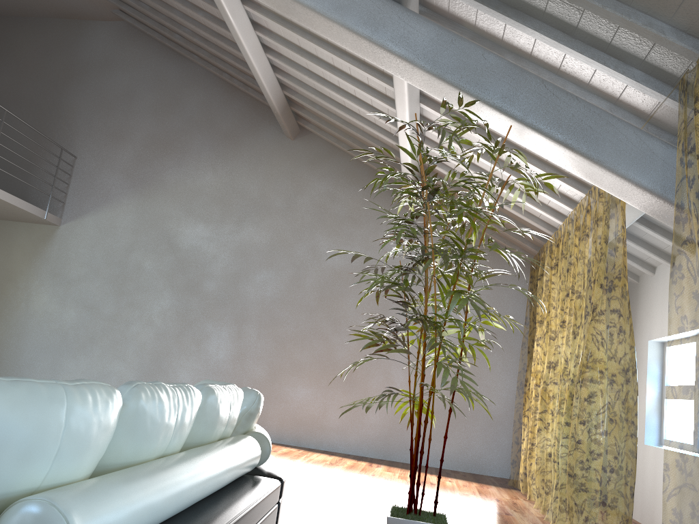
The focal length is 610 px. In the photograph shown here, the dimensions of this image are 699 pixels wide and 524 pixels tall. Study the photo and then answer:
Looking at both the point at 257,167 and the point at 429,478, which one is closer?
the point at 429,478

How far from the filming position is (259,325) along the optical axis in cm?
802

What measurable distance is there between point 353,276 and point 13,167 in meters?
5.35

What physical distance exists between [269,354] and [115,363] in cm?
211

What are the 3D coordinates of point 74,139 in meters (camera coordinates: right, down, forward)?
(-4.07, -1.81, 8.94)

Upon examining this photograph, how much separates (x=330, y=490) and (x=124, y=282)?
4835mm

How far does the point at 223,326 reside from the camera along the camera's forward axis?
8.07 meters

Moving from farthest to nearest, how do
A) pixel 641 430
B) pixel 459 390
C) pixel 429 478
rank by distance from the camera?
pixel 429 478, pixel 641 430, pixel 459 390

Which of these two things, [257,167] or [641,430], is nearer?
[641,430]

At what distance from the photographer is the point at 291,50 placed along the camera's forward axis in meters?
6.12

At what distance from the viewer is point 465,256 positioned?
3.21 m

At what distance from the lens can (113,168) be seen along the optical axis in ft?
28.7

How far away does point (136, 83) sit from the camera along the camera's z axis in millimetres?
9023

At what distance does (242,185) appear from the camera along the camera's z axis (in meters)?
8.47

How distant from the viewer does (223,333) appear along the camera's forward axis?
26.4 ft

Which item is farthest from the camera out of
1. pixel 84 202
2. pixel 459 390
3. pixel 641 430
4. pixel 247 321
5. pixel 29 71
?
pixel 29 71

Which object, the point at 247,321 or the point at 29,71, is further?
the point at 29,71

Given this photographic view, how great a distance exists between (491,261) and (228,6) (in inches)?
173

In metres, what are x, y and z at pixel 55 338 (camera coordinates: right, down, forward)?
(-4.04, 1.05, 8.32)

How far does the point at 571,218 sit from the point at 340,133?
8.17m

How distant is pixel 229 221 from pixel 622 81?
232 inches

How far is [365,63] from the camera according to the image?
18.0ft

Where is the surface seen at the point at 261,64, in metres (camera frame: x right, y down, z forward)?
(-0.97, -2.18, 6.68)
